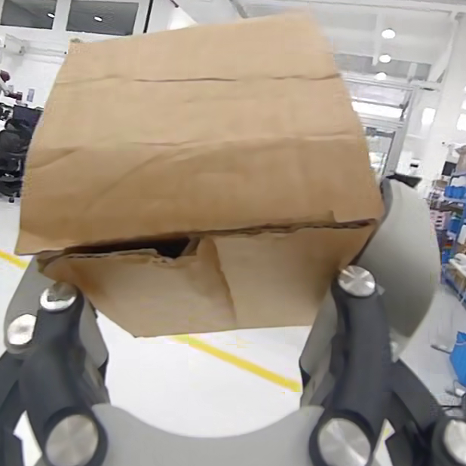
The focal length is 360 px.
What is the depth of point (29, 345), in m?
0.080
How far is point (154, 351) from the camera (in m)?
2.141
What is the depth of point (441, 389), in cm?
231.6
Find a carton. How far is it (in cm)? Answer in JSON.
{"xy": [198, 177], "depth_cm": 8.2}
